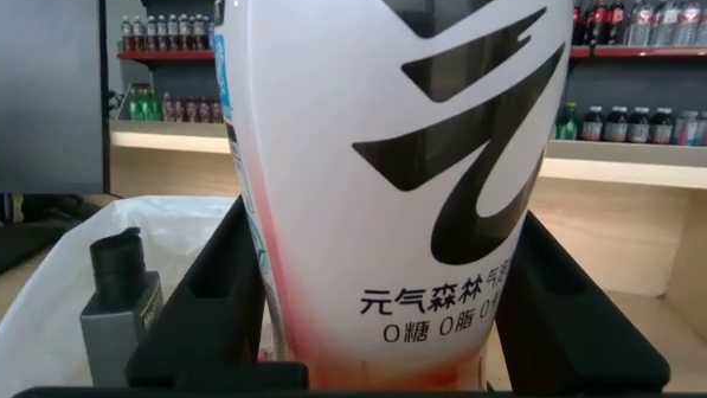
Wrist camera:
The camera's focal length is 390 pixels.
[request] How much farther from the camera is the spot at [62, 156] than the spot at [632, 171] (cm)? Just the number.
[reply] 12.8
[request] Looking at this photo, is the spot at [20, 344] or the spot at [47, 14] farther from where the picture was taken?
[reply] spot at [47, 14]
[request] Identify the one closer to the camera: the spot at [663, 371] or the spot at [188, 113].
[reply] spot at [663, 371]
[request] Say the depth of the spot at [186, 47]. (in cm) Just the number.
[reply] 178.6
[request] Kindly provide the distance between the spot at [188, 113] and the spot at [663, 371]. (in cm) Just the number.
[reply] 205.0
